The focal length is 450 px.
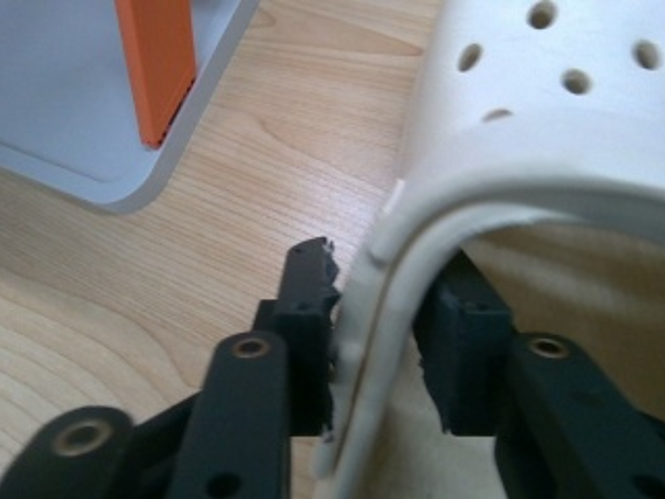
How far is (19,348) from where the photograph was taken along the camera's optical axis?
0.623 ft

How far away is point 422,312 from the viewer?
0.089 meters

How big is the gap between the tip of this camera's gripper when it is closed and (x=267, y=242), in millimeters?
78

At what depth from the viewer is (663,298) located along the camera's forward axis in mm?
147

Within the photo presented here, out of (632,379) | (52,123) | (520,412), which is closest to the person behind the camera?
(520,412)

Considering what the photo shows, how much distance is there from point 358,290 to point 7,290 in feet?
0.617

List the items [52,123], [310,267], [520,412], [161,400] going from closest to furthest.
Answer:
1. [520,412]
2. [310,267]
3. [161,400]
4. [52,123]

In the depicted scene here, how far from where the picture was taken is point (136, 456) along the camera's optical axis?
5.9 centimetres

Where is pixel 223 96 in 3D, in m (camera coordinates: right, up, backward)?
(-0.049, 0.069, -0.203)

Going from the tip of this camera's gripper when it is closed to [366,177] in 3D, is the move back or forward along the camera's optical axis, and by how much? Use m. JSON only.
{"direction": "forward", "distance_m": 0.067}

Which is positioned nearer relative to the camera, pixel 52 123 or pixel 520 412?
pixel 520 412

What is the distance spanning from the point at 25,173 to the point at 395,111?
16.6cm

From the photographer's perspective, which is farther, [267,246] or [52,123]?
[52,123]

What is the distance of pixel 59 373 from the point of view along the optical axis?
183mm

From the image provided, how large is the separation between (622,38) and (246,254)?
138 mm

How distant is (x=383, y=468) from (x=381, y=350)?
8.5 cm

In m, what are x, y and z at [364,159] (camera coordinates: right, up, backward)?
(0.013, 0.036, -0.182)

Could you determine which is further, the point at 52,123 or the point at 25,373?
the point at 52,123

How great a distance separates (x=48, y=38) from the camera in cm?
22.3

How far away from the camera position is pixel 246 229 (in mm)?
184

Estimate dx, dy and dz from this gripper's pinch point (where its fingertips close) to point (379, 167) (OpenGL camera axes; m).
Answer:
(0.009, 0.039, -0.067)

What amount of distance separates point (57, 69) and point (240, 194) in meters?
0.117

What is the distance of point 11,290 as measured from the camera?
198 mm

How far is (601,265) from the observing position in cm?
15.4

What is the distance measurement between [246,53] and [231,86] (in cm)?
1.8

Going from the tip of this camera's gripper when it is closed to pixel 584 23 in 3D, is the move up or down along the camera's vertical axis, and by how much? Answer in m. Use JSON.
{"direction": "up", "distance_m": 0.060}

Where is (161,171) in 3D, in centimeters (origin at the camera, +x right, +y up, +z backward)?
(-7.3, 3.3, -19.1)
